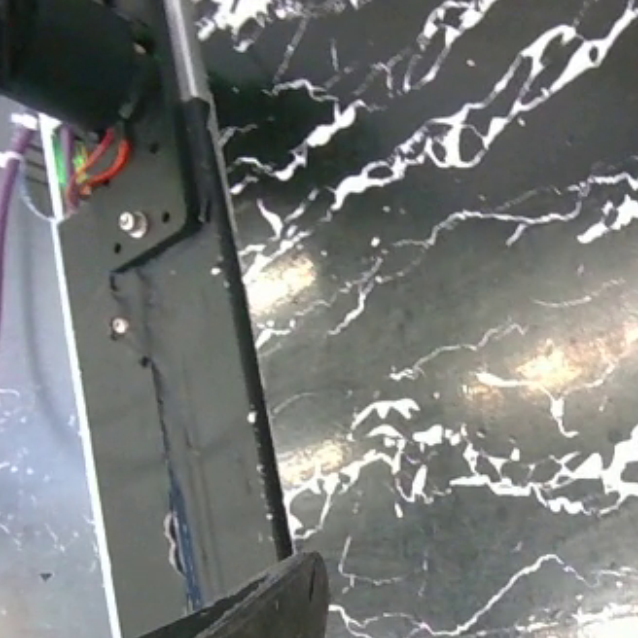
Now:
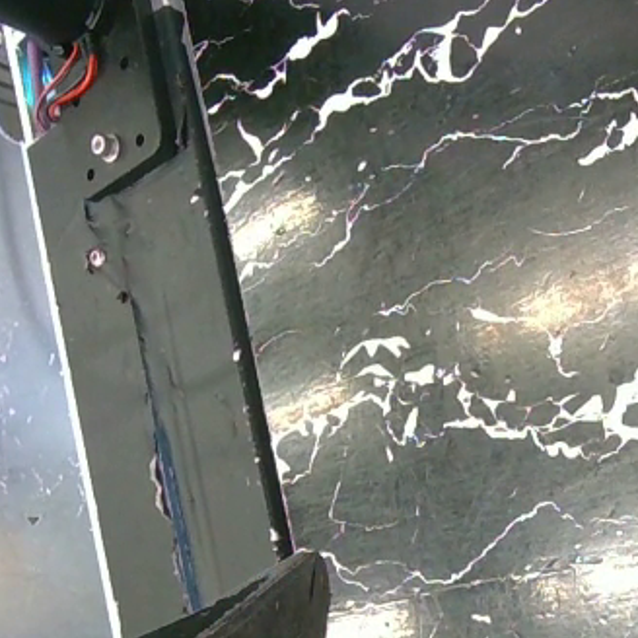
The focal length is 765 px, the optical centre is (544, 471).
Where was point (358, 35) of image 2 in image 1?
[375, 125]
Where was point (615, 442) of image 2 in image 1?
[614, 498]
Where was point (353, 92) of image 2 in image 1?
[367, 174]
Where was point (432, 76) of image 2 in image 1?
[442, 161]
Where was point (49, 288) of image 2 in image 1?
[72, 354]
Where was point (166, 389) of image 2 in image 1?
[182, 450]
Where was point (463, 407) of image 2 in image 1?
[470, 465]
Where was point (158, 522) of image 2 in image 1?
[171, 577]
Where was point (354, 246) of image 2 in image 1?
[367, 315]
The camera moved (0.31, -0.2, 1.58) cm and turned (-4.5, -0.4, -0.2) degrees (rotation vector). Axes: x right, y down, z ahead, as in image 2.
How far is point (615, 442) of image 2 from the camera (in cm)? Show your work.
Same point in image 1: (614, 498)
Lens distortion: small
Without the rotation = (614, 498) rotated by (4.5, 0.4, 0.2) degrees = (619, 438)
Shift in x = 619 − 615 = 4 px, too small to triangulate
Estimated depth ≈ 27.2 cm
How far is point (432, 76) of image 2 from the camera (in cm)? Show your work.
Same point in image 1: (442, 161)
Lens distortion: small
Without the rotation = (442, 161) rotated by (4.5, 0.4, 0.2) degrees = (445, 89)
Shift in x = 445 − 432 = 13 px
Pixels from centre = 445 − 544 = -99 px
Depth = (focal length × move right − pixels from centre × move ahead) ÷ shift = (765 × 0.31 − (-99) × 1.58) ÷ 13 = (237.15 − (-156.42)) ÷ 13 = 393.57 ÷ 13 = 30.3 cm
